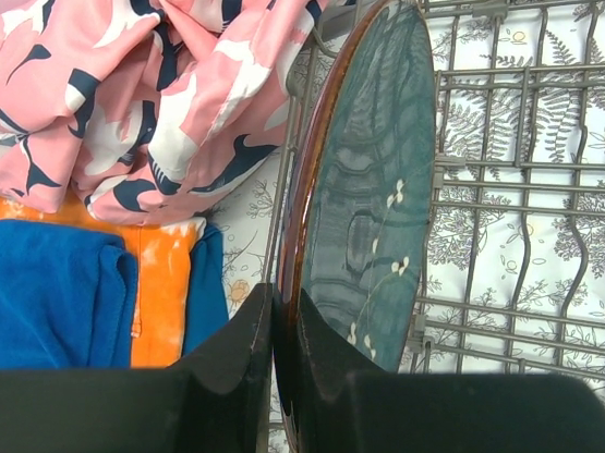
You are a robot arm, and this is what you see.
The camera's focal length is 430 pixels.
Depth-wise, the spot at pixel (74, 184) exceeds the spot at pixel (279, 21) by 11 cm.
From the lens, the spot at pixel (270, 310) is about 12 cm away.
A straight line from the spot at pixel (74, 184) to the spot at pixel (270, 310) would be 30 cm long.
In camera coordinates, the spot at pixel (537, 209) has a depth of 29 cm.
The spot at pixel (214, 427) appears at a camera distance of 5 cm.
From the camera, the spot at pixel (251, 258) is more distant than the spot at pixel (100, 430) by 33 cm.
